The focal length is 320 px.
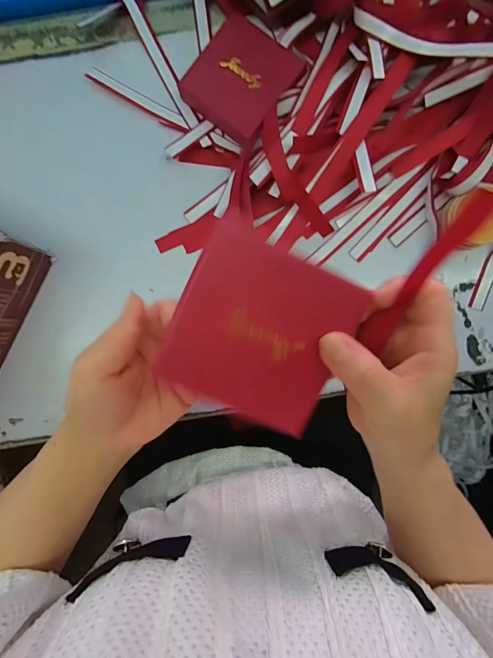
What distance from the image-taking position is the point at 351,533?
22.3 cm

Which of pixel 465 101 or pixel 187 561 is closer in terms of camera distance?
pixel 187 561

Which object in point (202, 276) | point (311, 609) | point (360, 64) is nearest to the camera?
point (202, 276)

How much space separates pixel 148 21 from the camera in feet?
1.072

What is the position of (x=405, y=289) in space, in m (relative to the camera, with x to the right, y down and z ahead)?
(0.085, -0.021, 0.168)

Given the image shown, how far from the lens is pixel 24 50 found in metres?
0.334

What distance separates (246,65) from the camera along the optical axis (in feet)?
1.001

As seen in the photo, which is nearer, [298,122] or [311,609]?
[311,609]

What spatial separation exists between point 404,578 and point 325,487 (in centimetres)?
8.6

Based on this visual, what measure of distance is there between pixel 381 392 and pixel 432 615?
0.528 feet

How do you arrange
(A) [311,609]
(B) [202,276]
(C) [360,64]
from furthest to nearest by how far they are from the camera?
(C) [360,64], (A) [311,609], (B) [202,276]

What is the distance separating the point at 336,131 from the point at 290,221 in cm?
9.2

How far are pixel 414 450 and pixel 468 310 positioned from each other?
217 mm

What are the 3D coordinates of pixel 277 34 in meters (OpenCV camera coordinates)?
(0.031, -0.297, 0.325)

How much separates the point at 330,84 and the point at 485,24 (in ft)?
0.503

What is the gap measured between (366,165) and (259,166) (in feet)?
0.335

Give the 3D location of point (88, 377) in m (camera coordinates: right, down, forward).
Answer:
(-0.086, 0.027, 0.175)

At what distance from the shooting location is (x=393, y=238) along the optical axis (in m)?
0.325

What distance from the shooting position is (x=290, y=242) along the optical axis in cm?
32.7

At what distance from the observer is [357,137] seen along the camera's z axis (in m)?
0.304

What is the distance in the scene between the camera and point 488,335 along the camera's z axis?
1.060 feet

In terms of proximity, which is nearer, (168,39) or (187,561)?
(187,561)

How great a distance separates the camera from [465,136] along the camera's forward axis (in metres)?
0.298
